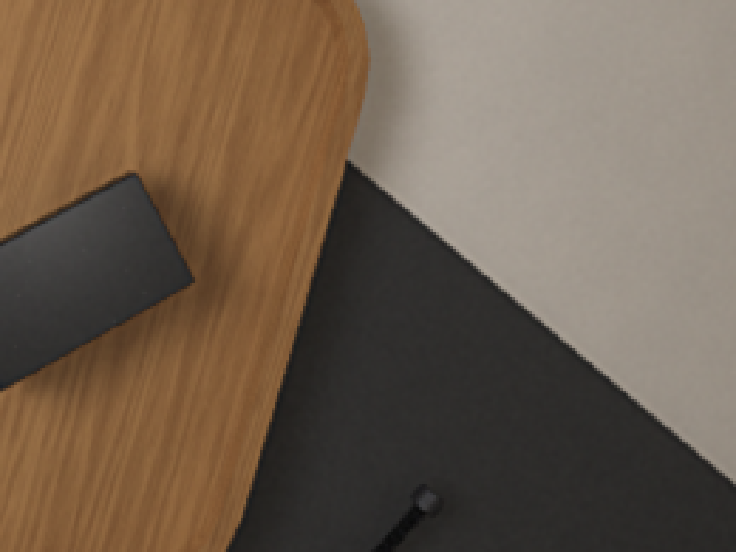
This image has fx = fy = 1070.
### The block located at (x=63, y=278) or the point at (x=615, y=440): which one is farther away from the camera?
point at (x=615, y=440)

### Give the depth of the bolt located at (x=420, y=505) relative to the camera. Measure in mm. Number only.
422

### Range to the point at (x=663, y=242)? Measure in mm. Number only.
459

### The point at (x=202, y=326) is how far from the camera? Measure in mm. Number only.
395

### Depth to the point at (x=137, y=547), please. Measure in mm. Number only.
397

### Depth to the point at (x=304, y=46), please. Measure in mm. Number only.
395

